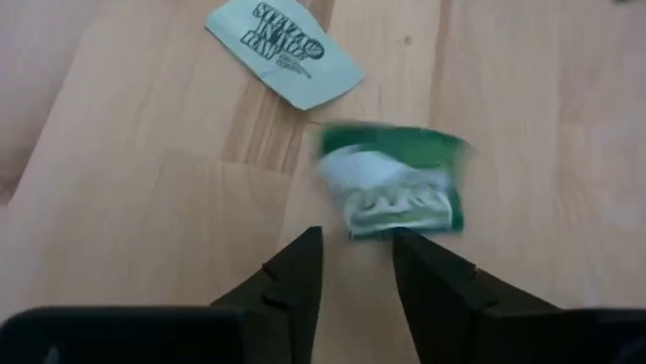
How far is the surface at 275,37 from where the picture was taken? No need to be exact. approx. 13 centimeters
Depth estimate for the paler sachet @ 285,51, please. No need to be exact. approx. 13 centimeters
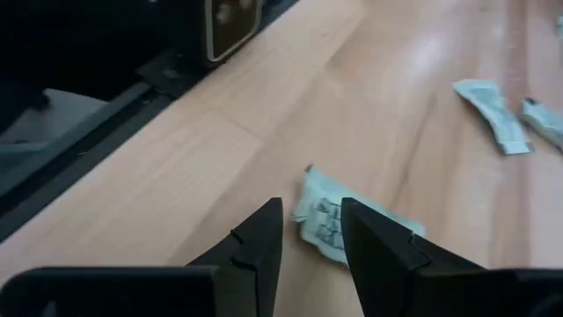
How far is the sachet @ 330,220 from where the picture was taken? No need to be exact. approx. 11 centimeters
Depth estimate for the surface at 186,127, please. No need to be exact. approx. 13 centimeters
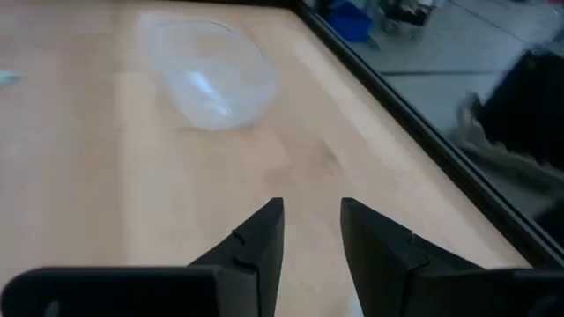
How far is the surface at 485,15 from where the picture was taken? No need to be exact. approx. 362 centimeters
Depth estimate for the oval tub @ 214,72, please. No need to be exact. approx. 34 centimeters
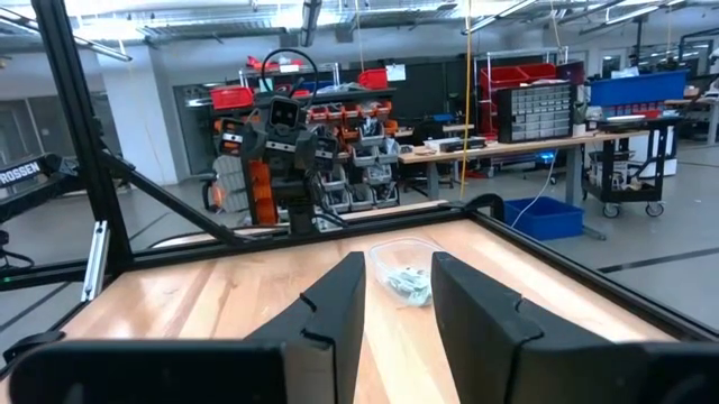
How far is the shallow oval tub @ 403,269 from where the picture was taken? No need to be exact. approx. 59 centimeters
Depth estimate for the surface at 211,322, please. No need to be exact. approx. 50 centimeters
